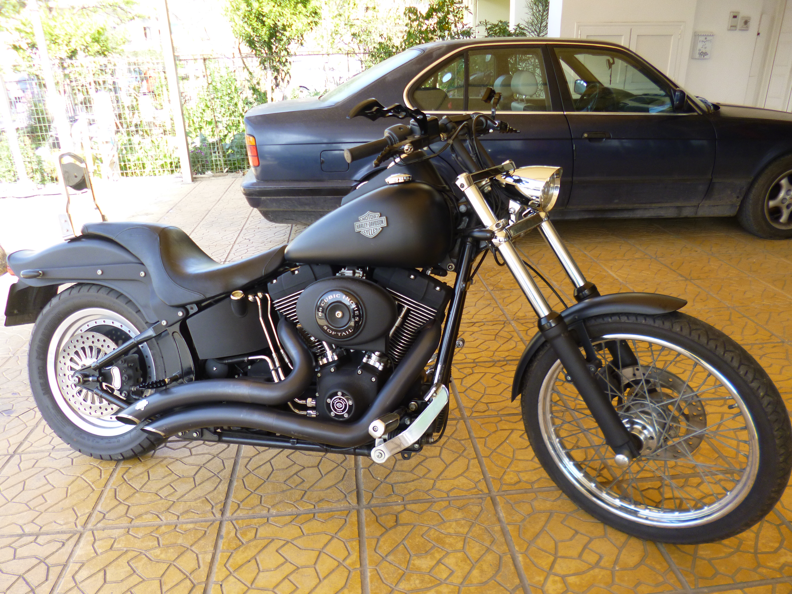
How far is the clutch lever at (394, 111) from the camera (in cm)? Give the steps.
Edges: (351, 110), (428, 127)
Actual size ~ 19.2 cm
Apparent size = sqrt((428 - 351)**2 + (127 - 110)**2) = 79 px
Focal length ~ 550 px
Depth = focal length * actual size / apparent size = 550 * 19.2 / 79 = 133.7 cm
